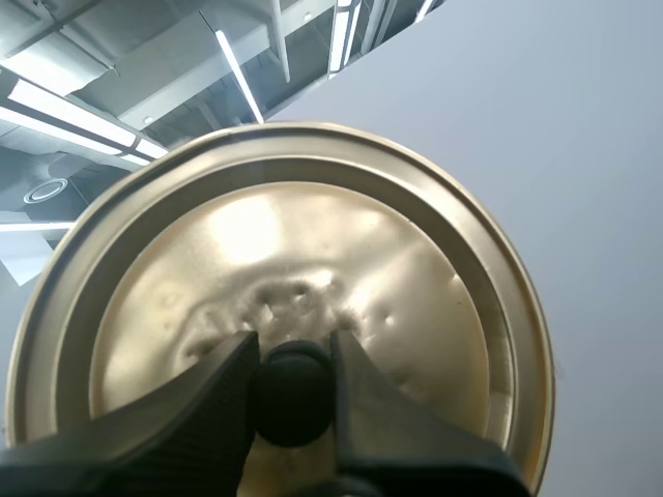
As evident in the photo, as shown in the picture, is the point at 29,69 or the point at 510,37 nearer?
the point at 510,37

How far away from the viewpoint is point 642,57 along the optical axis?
15.90 inches

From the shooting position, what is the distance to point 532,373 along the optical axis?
0.139 m

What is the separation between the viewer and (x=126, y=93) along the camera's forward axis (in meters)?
2.740

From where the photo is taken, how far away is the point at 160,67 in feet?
8.843

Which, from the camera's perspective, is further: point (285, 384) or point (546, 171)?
point (546, 171)

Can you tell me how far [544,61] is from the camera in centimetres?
39.8

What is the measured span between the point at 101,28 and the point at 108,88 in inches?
20.40

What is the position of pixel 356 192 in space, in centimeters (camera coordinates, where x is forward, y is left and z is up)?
(15.2, -0.8, 1.9)

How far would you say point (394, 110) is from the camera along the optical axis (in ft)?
1.279

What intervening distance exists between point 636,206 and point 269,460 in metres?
0.444

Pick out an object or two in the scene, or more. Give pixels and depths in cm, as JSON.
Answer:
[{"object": "lid", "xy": [311, 238], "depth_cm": 14.7}]

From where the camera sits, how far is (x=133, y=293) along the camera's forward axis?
0.470ft

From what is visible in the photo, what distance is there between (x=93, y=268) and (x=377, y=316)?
0.099 m

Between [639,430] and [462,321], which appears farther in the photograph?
[639,430]

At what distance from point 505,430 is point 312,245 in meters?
0.093

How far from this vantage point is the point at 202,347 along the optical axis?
0.458 feet

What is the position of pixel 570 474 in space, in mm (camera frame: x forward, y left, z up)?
(425, -248, -247)
